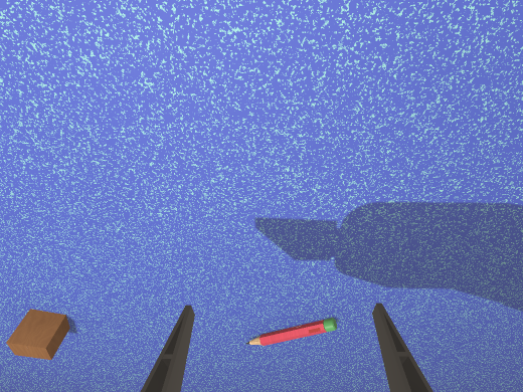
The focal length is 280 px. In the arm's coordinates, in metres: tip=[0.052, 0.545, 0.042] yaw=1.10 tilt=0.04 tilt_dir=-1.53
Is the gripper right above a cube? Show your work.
Cube: pixel (39, 335)
Where the gripper would land: (285, 211)
Gap right in the picture ~ -0.216 m
Gap up in the picture ~ -0.138 m
Picture right, in the arm's axes = (cos(yaw), sin(yaw)) = (cos(1.10), sin(1.10)) = (0.454, 0.891)
Picture up, in the arm's axes = (-sin(yaw), cos(yaw)) = (-0.891, 0.454)
Move = gap right * picture right + gap up * picture up = -0.216 * (0.454, 0.891) + (-0.138) * (-0.891, 0.454) = (0.025, -0.255) m
Target = tip + move = (0.052, 0.545) + (0.025, -0.255) = (0.077, 0.290) m
Length of the move = sqrt(0.025**2 + (-0.255)**2) = 0.256 m
Lined up (within 0.02 m)? 0.256 >= 0.02, so no
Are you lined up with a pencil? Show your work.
Pencil: pixel (295, 332)
Where the gripper would land: (285, 211)
Gap right in the picture ~ 0.013 m
Gap up in the picture ~ -0.151 m
Picture right, in the arm's axes = (cos(yaw), sin(yaw)) = (cos(1.10), sin(1.10)) = (0.454, 0.891)
Picture up, in the arm's axes = (-sin(yaw), cos(yaw)) = (-0.891, 0.454)
Move = gap right * picture right + gap up * picture up = 0.013 * (0.454, 0.891) + (-0.151) * (-0.891, 0.454) = (0.140, -0.057) m
Target = tip + move = (0.052, 0.545) + (0.140, -0.057) = (0.192, 0.488) m
Length of the move = sqrt(0.140**2 + (-0.057)**2) = 0.151 m
Lined up (within 0.02 m)? 0.151 >= 0.02, so no
